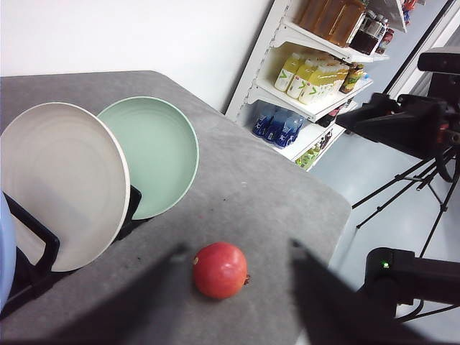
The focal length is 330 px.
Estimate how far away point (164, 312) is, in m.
0.092
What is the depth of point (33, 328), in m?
0.359
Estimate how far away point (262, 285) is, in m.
0.551
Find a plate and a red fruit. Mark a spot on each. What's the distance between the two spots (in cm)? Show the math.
Plate: pixel (155, 134), depth ≈ 55.4 cm
Red fruit: pixel (221, 276), depth ≈ 45.5 cm
Difference across the image ≈ 23.9 cm
Depth difference = 55.4 − 45.5 = 9.9 cm
Total distance = √(difference across the image² + depth difference²) = √(23.9² + 9.9²) = 25.9 cm
